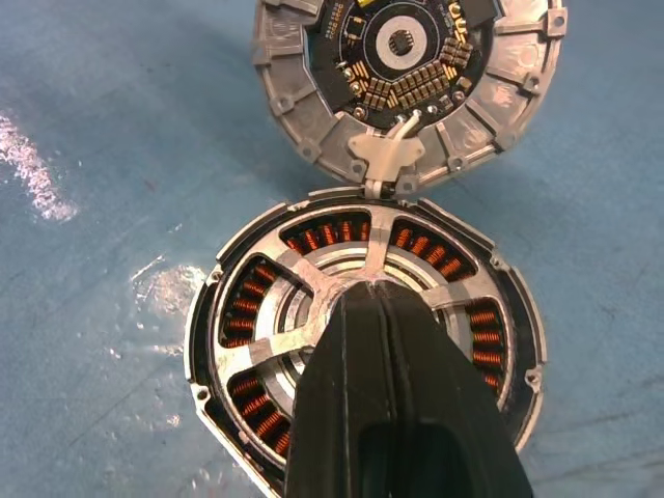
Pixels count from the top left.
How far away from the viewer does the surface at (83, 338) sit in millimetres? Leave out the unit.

145

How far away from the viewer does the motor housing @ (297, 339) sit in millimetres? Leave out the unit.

109

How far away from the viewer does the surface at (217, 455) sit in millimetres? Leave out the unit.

126

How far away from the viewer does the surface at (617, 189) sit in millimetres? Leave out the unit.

180

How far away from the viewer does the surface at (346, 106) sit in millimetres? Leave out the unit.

138

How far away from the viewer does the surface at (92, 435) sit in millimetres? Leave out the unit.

128

